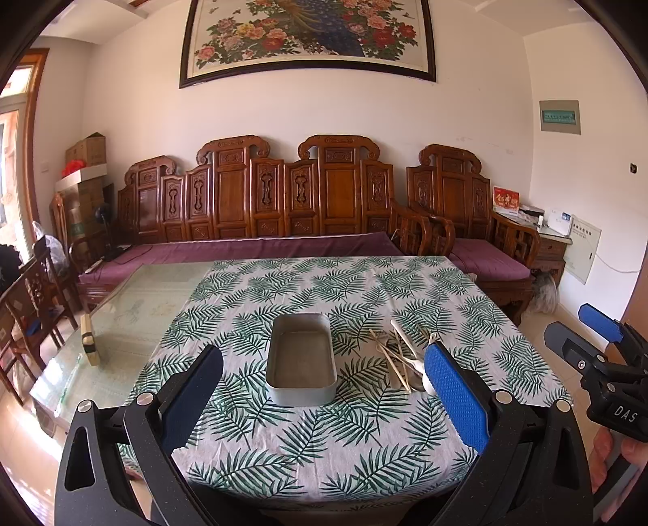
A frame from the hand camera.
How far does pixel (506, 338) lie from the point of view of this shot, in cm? About 51.3 centimetres.
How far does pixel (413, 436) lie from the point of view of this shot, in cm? About 32.4 centimetres.
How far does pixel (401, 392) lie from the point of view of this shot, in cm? About 41.1 centimetres.
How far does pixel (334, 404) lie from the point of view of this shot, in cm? About 39.5 centimetres.
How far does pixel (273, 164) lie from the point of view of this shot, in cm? About 144.9 centimetres.
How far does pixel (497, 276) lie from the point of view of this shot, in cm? About 106.4 centimetres.
